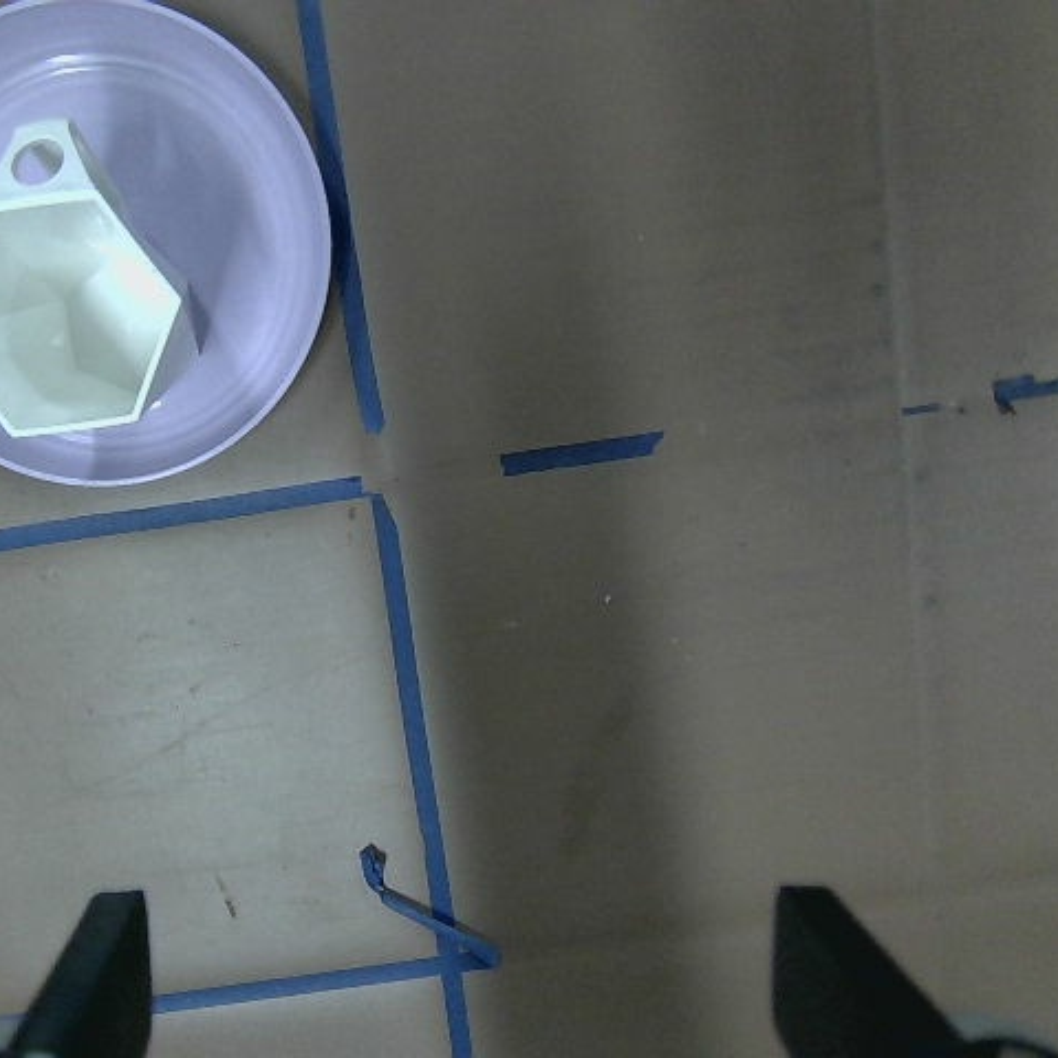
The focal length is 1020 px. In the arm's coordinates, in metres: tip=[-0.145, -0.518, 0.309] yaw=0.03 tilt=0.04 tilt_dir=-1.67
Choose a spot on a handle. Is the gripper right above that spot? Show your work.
Handle: at (40, 157)
Where the gripper would land: (418, 556)
Gap right in the picture ≈ -0.136 m
Gap up in the picture ≈ 0.161 m
Picture right, in the arm's axes = (cos(yaw), sin(yaw)) = (cos(0.03), sin(0.03)) = (1.000, 0.030)
Picture up, in the arm's axes = (-sin(yaw), cos(yaw)) = (-0.030, 1.000)
Move = gap right × picture right + gap up × picture up = -0.136 × (1.000, 0.030) + 0.161 × (-0.030, 1.000) = (-0.141, 0.157) m
Goal = tip + move = (-0.145, -0.518) + (-0.141, 0.157) = (-0.286, -0.361) m
Length of the move = √((-0.141)² + 0.157²) = 0.211 m
Lined up (within 0.02 m)? 0.211 ≥ 0.02, so no
